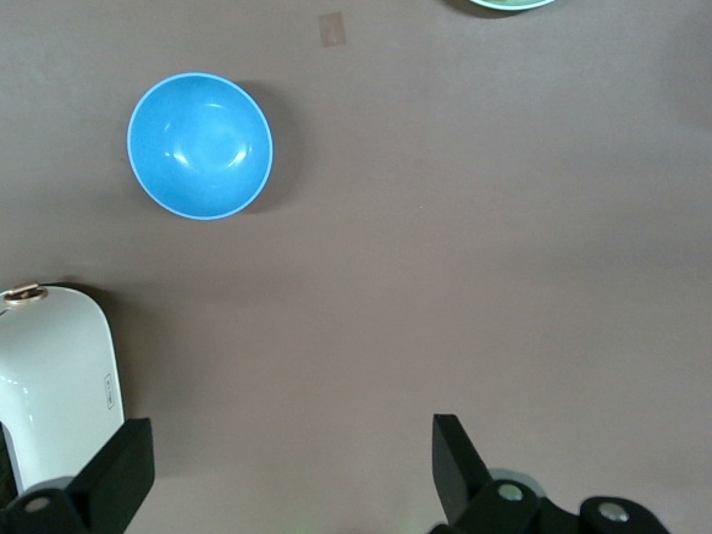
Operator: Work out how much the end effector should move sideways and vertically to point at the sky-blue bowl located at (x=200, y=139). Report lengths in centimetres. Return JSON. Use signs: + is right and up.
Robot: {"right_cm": -11.6, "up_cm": 14.1}
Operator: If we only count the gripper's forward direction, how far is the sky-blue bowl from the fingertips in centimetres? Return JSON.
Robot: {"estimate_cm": 32.7}
